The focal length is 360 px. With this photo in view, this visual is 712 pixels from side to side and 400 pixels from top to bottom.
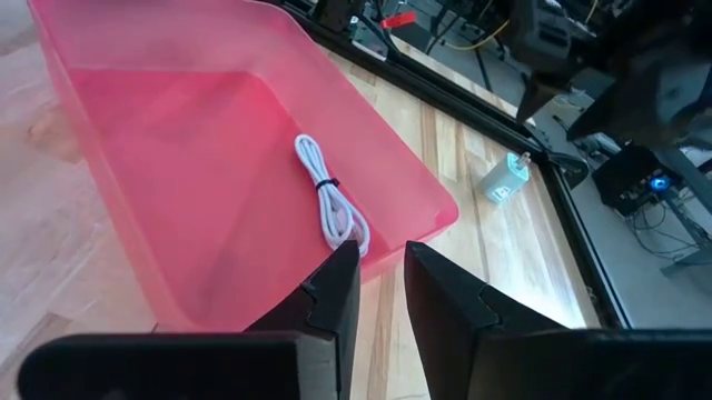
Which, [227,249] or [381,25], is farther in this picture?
[381,25]

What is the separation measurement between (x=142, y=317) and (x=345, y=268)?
0.473ft

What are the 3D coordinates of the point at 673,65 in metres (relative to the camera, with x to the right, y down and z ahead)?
(0.198, -0.083, 0.222)

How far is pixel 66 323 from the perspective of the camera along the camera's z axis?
163 millimetres

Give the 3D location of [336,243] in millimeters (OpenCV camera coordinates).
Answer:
(-11, 31, 253)

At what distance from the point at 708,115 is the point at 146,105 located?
36.6 centimetres

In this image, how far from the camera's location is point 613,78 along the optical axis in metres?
0.26

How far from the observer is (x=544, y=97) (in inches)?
11.64

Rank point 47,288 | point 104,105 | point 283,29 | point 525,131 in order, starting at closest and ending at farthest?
point 47,288, point 104,105, point 283,29, point 525,131

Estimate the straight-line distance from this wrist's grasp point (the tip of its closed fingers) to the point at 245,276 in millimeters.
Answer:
134

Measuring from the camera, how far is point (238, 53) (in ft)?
1.11

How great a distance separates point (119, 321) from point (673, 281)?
3.26 meters

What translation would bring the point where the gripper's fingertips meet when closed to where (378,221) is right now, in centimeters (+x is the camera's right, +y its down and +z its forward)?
(1.0, 0.0, 18.6)

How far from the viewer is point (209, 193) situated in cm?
24.4

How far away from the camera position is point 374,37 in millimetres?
485

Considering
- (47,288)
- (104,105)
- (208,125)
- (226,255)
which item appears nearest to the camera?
(47,288)

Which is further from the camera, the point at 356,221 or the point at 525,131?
the point at 525,131

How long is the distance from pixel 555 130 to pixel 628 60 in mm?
3567

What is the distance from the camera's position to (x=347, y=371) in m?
0.07

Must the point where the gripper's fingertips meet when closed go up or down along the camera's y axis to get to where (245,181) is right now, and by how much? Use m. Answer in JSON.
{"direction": "up", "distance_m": 0.031}

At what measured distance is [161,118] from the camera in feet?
0.88

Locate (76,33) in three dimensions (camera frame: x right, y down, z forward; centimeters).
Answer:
(-18.7, -11.2, 24.3)

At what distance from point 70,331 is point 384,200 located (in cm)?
20.6

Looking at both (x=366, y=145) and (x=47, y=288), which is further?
(x=366, y=145)

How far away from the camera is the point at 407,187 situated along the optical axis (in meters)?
0.27

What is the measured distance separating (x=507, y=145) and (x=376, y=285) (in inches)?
14.57

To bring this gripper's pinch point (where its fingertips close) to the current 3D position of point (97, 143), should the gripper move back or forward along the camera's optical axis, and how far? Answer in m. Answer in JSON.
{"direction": "forward", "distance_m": 0.055}
